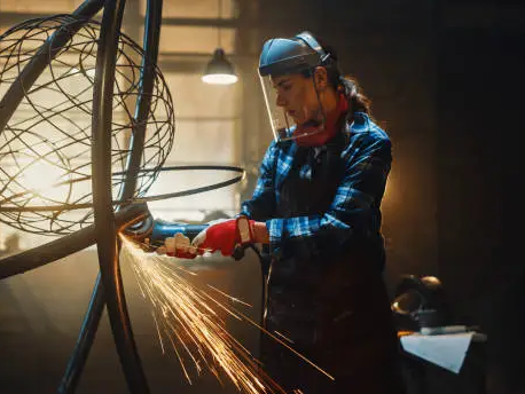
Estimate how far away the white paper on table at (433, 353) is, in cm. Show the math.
Endpoints: (400, 341), (472, 340)
True span ~ 29.2 cm
Span in pixels = sqrt((472 - 400)**2 + (341 - 340)**2) = 72 px
Focal length ~ 700 px
Depth = focal length * true span / span in pixels = 700 * 29.2 / 72 = 283.9 cm
